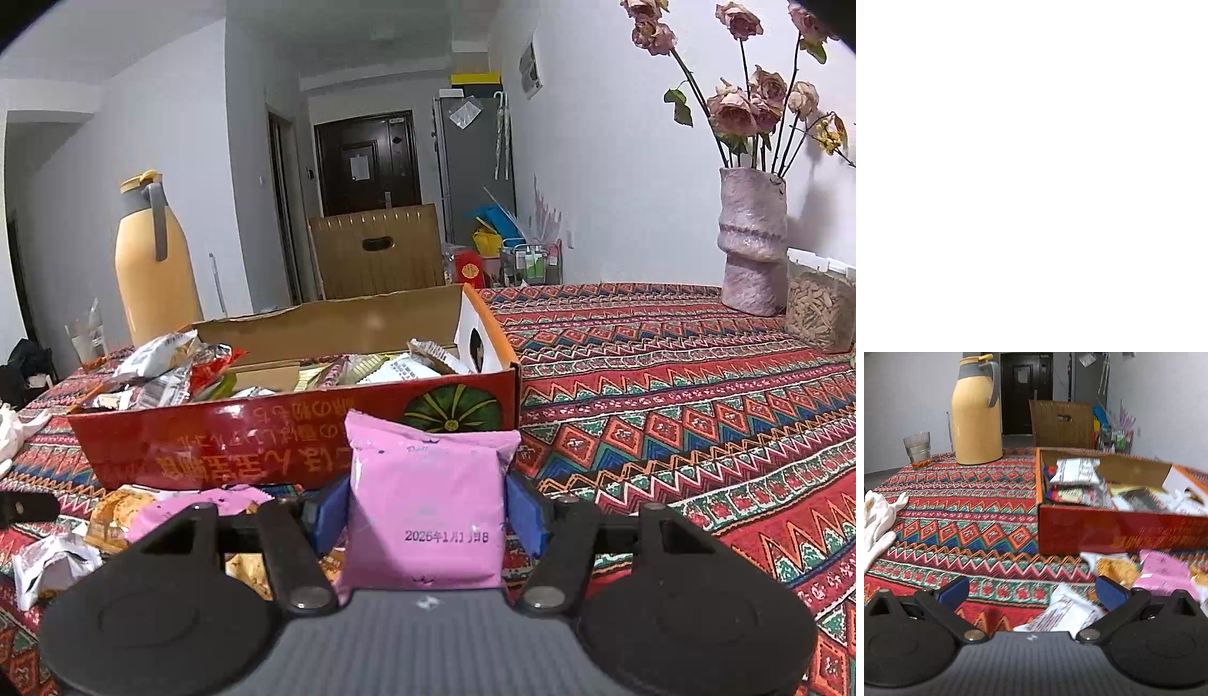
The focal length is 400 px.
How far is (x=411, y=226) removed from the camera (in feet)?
3.80

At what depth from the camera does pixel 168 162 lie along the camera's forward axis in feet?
6.92

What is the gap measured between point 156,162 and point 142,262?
2716mm

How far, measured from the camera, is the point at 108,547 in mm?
164

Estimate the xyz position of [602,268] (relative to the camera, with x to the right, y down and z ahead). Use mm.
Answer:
(691, -473, 1441)

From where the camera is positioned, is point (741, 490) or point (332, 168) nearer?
point (741, 490)

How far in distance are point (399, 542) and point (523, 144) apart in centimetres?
277.7

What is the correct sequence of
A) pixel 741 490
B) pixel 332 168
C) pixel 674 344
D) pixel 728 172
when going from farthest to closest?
pixel 332 168
pixel 728 172
pixel 674 344
pixel 741 490

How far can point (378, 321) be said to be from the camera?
0.42 metres

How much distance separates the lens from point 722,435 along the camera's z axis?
9.24 inches

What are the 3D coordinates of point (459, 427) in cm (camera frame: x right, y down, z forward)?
(1.6, 2.2, 21.6)

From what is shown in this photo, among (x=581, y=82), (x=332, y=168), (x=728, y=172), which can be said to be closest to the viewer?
(x=728, y=172)

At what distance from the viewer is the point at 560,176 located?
5.639 feet

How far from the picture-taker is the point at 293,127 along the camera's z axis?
3372 millimetres

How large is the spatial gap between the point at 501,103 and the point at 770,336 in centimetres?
290.8

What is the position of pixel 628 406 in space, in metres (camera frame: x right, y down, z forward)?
(0.157, 0.017, 0.287)

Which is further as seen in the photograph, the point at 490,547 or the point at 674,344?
the point at 674,344

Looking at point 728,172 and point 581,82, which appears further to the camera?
point 581,82

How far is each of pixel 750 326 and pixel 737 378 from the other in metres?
0.23

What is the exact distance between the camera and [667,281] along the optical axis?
3.189 feet

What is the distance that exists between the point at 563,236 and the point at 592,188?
46.1 cm

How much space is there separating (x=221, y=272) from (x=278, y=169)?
53.58 inches

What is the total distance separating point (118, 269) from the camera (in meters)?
0.48
